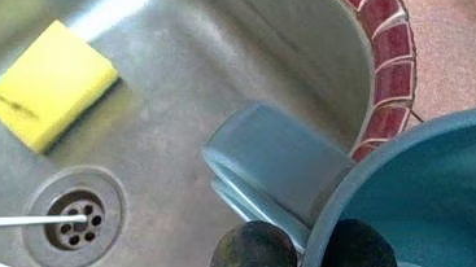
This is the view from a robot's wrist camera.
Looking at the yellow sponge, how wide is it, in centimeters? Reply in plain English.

The yellow sponge is approximately 9.2 cm in width.

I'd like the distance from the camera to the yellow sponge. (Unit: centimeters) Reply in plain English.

From the viewpoint of this photo, the yellow sponge is 41.0 cm away.

